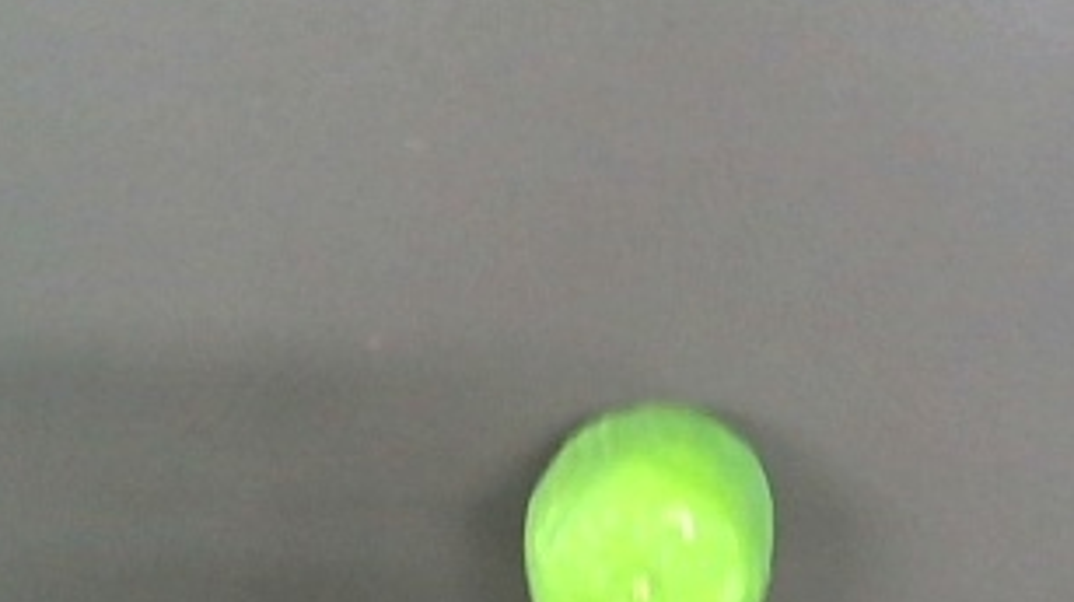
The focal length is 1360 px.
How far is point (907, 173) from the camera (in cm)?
41.1
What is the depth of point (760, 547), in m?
0.38
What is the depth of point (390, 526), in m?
0.43
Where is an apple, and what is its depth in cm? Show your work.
Position in the image: (652, 547)
Edge pixels: (523, 547), (774, 547)
Size in pixels = 774 - 523 = 251 px
Physical size ≈ 6.9 cm
Distance from the camera = focal length * physical size / size in pixels = 1360 * 6.9 / 251 = 37.4 cm
